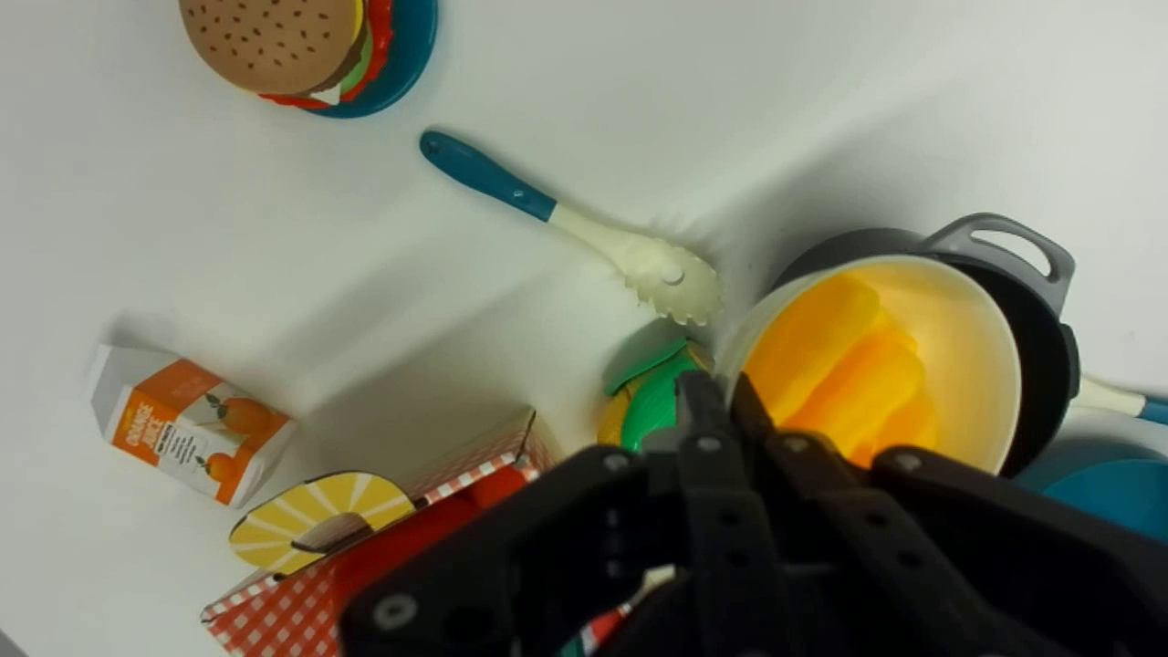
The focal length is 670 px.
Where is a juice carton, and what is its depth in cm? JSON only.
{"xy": [196, 423], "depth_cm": 34.2}
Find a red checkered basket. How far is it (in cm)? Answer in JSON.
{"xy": [282, 610], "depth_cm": 35.6}
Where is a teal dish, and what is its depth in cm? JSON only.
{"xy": [1112, 494], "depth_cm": 37.7}
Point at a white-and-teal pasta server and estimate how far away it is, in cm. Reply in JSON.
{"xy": [672, 273], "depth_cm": 34.0}
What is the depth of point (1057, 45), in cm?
30.5
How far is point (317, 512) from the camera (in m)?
0.278
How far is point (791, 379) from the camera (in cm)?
18.6
